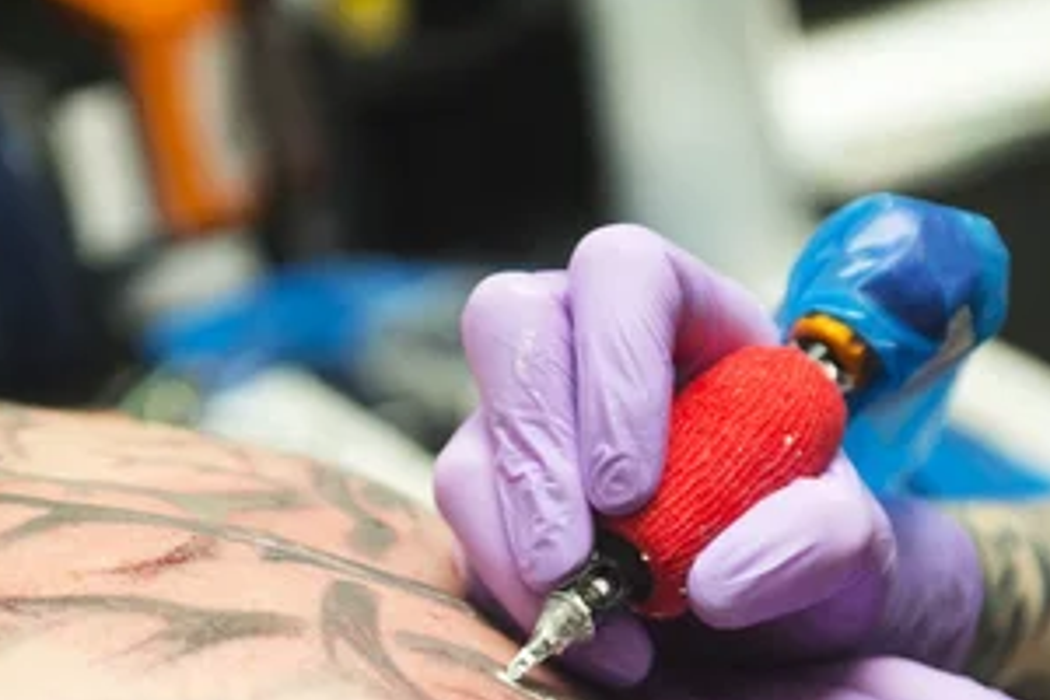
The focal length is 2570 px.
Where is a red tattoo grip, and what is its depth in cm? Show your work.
Position in the image: (733, 456)
Edge pixels: (635, 607), (810, 358)
Span in pixels = √((810 − 635)² + (607 − 358)²) = 304 px
Physical span ≈ 5.4 cm
Depth = focal length × physical span ÷ span in pixels = 2570 × 5.4 ÷ 304 = 45.7 cm
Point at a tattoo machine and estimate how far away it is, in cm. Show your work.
Position in the image: (799, 400)
Edge pixels: (505, 680), (988, 222)
Span in pixels = √((988 − 505)² + (680 − 222)²) = 666 px
Physical span ≈ 12.9 cm
Depth = focal length × physical span ÷ span in pixels = 2570 × 12.9 ÷ 666 = 49.8 cm
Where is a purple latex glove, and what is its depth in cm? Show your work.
Position in the image: (610, 460)
Edge pixels: (463, 334), (953, 663)
Span in pixels = √((953 − 463)² + (663 − 334)²) = 590 px
Physical span ≈ 10.8 cm
Depth = focal length × physical span ÷ span in pixels = 2570 × 10.8 ÷ 590 = 47.0 cm
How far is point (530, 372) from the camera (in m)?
0.47
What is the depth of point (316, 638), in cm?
43.2
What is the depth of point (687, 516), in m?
0.45
